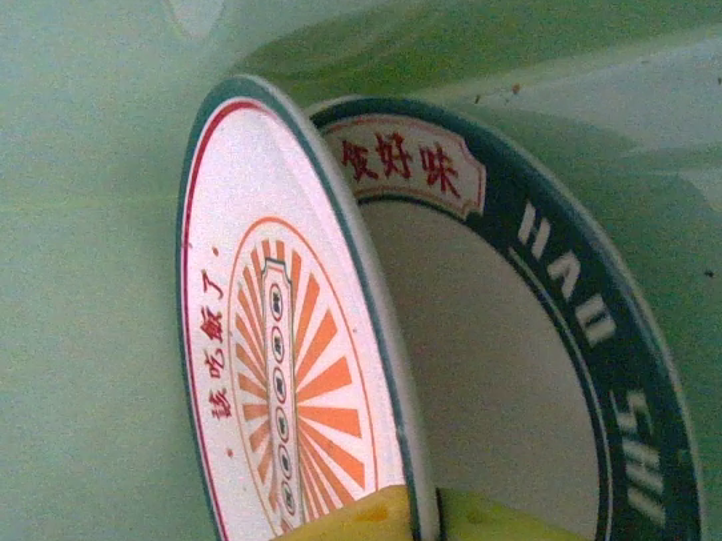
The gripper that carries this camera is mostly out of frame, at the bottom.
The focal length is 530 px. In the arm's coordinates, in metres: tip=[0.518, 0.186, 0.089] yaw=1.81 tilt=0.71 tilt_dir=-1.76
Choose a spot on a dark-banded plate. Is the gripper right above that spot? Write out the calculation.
Dark-banded plate: at (588, 343)
Spot straight below the gripper: (554, 424)
Offset right in the image: about 0.010 m
Offset up in the image: about 0.023 m
Image right, in the arm's axes = (cos(yaw), sin(yaw)) = (cos(1.81), sin(1.81)) = (-0.237, 0.972)
Image up, in the arm's axes = (-sin(yaw), cos(yaw)) = (-0.972, -0.237)
Move = offset right * image right + offset up * image up = 0.010 * (-0.237, 0.972) + 0.023 * (-0.972, -0.237) = (-0.025, 0.004) m
Target = tip + move = (0.518, 0.186) + (-0.025, 0.004) = (0.493, 0.190) m
Length of the move = sqrt((-0.025)^2 + 0.004^2) = 0.025 m
Lined up (within 0.02 m)? 0.025 >= 0.02, so no
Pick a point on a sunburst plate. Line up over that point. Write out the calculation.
Sunburst plate: at (287, 372)
Spot straight below the gripper: (554, 424)
Offset right in the image: about -0.079 m
Offset up in the image: about 0.006 m
Image right, in the arm's axes = (cos(yaw), sin(yaw)) = (cos(1.81), sin(1.81)) = (-0.237, 0.972)
Image up, in the arm's axes = (-sin(yaw), cos(yaw)) = (-0.972, -0.237)
Move = offset right * image right + offset up * image up = -0.079 * (-0.237, 0.972) + 0.006 * (-0.972, -0.237) = (0.013, -0.078) m
Target = tip + move = (0.518, 0.186) + (0.013, -0.078) = (0.531, 0.108) m
Length of the move = sqrt(0.013^2 + (-0.078)^2) = 0.079 m
Lined up before the move (within 0.02 m)? 0.079 >= 0.02, so no
